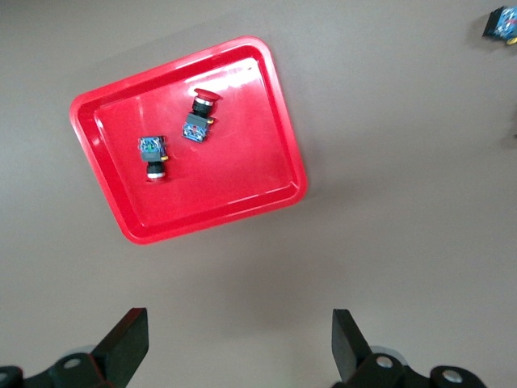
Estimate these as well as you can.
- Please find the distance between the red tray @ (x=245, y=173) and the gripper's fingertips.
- approximately 381 mm
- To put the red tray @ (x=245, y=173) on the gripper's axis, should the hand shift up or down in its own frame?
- up
